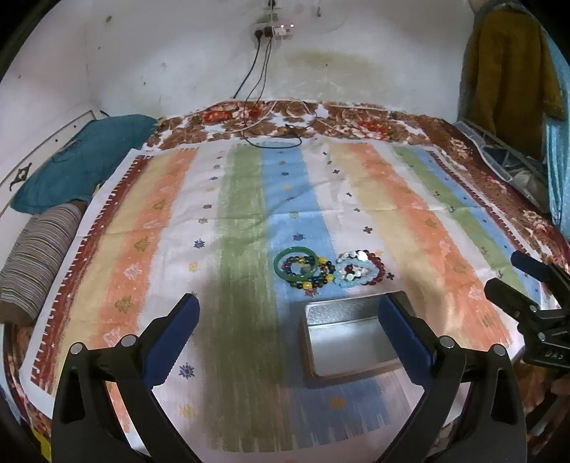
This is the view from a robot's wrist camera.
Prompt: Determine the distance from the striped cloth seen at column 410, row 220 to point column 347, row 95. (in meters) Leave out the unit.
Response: 0.792

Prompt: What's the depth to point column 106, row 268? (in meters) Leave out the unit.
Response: 0.323

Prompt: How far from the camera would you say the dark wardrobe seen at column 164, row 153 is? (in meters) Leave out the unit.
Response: Dark wardrobe not found.

